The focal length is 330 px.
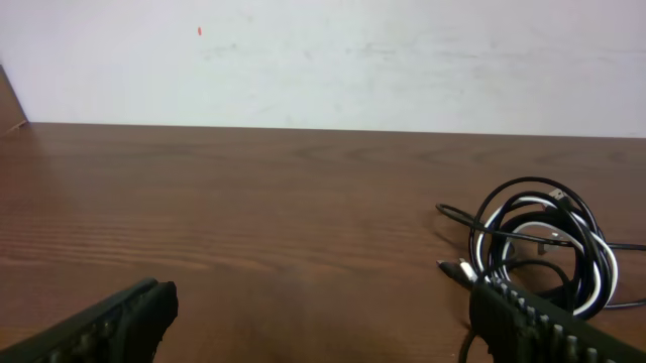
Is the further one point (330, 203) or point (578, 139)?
point (578, 139)

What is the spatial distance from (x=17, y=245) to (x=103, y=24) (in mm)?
371

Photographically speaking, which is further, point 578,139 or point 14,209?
point 578,139

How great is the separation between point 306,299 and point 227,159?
0.289 metres

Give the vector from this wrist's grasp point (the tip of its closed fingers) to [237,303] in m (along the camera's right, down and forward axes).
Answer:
(-0.076, 0.072, 0.191)

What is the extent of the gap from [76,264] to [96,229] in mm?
54

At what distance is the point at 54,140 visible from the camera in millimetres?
547

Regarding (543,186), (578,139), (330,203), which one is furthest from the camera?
(578,139)

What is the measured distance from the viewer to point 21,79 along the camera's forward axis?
56.7 cm

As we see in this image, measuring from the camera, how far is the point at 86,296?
28.6cm

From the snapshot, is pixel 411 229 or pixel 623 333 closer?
pixel 623 333

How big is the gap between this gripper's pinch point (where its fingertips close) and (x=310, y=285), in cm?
21.8

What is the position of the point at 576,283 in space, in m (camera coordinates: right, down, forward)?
(0.194, 0.079, 0.251)

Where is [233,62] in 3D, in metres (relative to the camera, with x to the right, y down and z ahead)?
(-0.154, -0.202, 0.549)

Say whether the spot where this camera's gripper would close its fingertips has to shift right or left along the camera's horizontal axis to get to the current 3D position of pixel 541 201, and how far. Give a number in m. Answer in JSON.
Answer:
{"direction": "right", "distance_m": 0.180}

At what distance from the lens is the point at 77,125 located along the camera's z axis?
0.602m

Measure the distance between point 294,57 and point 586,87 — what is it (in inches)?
20.30

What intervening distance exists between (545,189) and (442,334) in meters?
0.310

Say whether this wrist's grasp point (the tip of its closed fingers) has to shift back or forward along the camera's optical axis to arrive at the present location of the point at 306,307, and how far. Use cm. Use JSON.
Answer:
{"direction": "forward", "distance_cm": 18.8}

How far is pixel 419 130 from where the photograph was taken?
0.614m

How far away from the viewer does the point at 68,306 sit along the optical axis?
0.277m

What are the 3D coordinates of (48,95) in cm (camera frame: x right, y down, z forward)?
(-49.6, -15.6, 58.1)

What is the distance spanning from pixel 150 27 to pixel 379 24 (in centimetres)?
36.7

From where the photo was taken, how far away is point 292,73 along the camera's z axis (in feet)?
1.833

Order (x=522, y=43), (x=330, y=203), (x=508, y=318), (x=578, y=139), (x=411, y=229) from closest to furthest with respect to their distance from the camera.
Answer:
(x=508, y=318) → (x=411, y=229) → (x=330, y=203) → (x=522, y=43) → (x=578, y=139)

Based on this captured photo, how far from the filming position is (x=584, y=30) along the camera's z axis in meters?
0.525

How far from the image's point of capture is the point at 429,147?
55.9 cm
